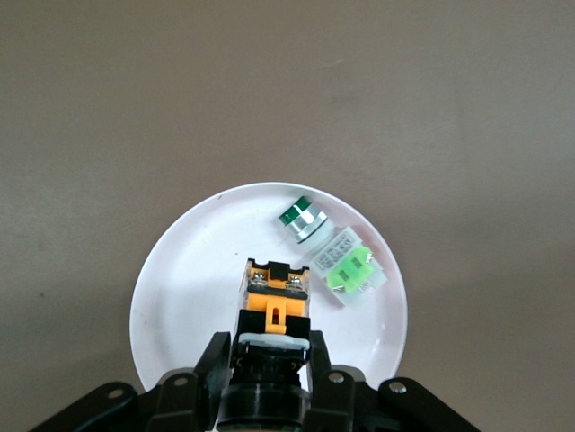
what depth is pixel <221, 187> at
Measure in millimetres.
246
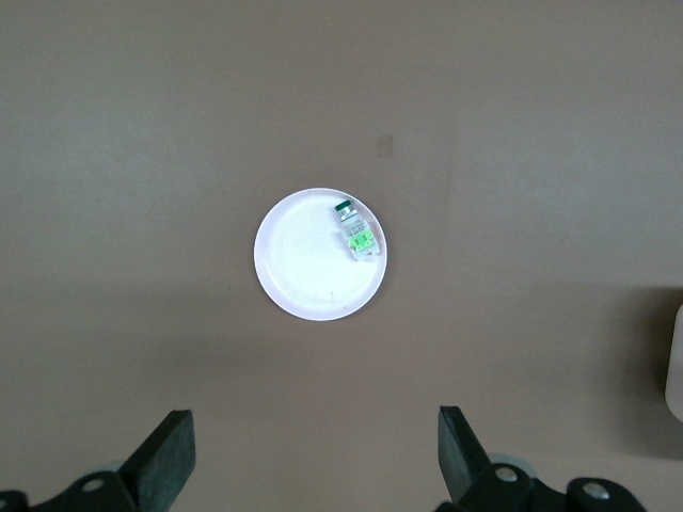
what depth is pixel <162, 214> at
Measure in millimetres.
588
